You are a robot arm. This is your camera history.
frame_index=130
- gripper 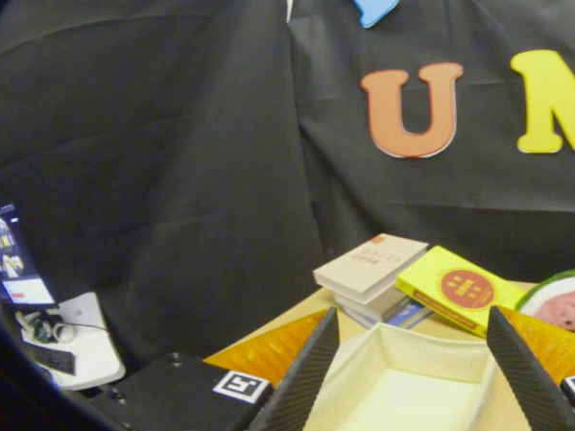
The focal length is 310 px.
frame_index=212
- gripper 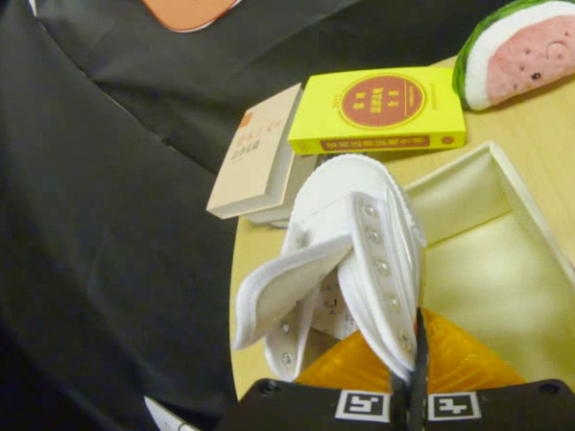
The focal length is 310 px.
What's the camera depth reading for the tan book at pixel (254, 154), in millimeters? Roughly 502mm.
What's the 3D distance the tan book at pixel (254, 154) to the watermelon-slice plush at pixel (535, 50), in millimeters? Roughly 461mm.
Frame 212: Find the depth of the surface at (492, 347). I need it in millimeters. Roughly 236mm.
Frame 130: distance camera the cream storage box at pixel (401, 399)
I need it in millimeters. Roughly 401mm.
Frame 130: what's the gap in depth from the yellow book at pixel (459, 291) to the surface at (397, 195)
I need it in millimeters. Roughly 370mm.
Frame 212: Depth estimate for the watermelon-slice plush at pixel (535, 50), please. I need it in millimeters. Roughly 249mm.
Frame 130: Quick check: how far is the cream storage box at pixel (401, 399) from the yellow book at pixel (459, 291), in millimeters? Roughly 289mm.
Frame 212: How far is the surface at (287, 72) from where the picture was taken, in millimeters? Roughly 669mm.
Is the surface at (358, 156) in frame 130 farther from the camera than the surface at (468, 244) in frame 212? Yes.
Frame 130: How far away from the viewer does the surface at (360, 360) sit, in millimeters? Roughly 416mm.
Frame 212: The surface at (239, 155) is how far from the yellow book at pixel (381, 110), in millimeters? Roughly 264mm.
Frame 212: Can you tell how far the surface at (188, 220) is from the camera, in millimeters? Roughly 877mm.
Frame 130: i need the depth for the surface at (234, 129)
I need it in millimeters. Roughly 990mm.
